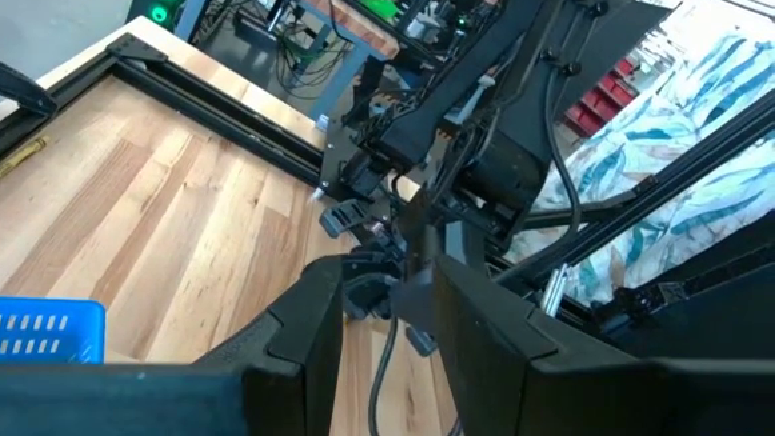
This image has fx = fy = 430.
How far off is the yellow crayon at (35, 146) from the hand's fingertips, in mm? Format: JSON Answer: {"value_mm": 435}
